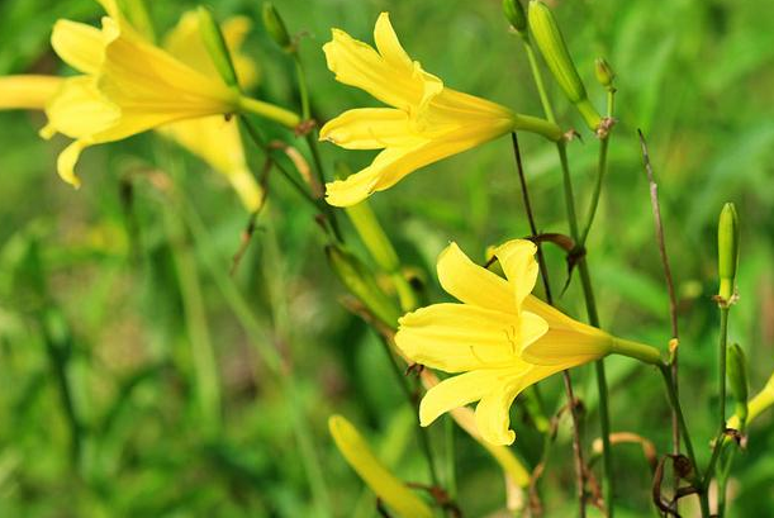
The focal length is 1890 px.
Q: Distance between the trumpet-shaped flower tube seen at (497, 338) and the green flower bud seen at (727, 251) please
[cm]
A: 9.2 cm
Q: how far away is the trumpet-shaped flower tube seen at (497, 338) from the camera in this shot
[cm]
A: 68.5 cm
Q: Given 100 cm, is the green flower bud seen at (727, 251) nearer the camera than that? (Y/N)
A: Y
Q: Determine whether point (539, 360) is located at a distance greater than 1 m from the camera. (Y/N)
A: N
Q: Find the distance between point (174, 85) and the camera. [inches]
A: 29.8 in
